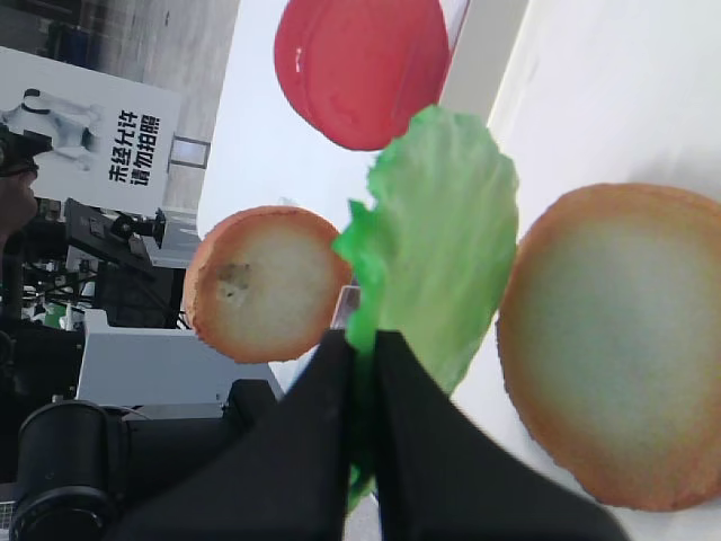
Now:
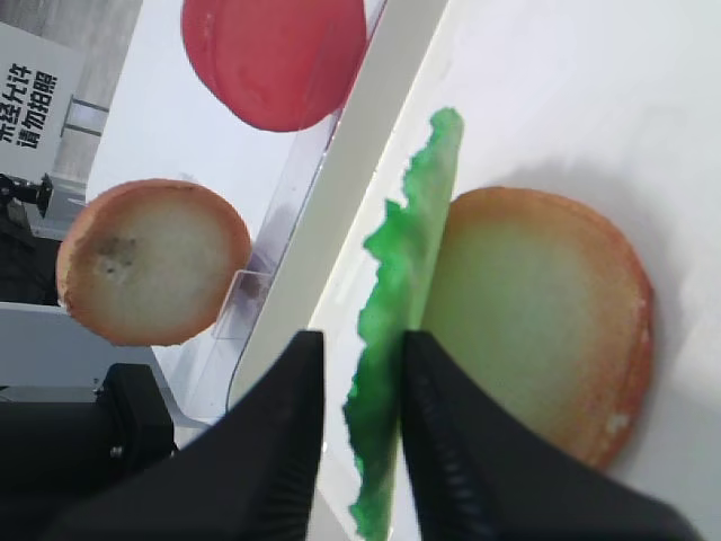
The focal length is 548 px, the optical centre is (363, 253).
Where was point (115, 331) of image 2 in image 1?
[238, 350]
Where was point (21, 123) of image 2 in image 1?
[133, 163]
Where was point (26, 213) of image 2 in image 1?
[145, 245]
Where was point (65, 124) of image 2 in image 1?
[170, 160]
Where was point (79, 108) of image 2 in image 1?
[181, 144]
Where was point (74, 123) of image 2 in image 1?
[178, 158]
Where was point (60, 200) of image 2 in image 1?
[173, 231]
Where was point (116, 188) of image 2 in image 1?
[230, 218]
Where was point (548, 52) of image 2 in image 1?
[643, 38]
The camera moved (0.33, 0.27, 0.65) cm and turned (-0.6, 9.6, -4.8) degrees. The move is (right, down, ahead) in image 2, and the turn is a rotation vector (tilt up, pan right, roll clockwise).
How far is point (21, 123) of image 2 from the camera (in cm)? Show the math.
Match in image 1: (133, 163)
Lens distortion: small
Corrected for the turn = (133, 163) rotated by (0.6, -9.6, 4.8) degrees = (25, 124)
Shift in x = 25 - 21 = 4 px, too small to triangulate
Estimated depth: about 243.2 cm
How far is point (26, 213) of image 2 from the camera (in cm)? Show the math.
Match in image 1: (145, 245)
Lens distortion: small
Corrected for the turn = (145, 245) rotated by (0.6, -9.6, 4.8) degrees = (32, 214)
Shift in x = 32 - 26 = 6 px, too small to triangulate
Estimated depth: about 110.8 cm
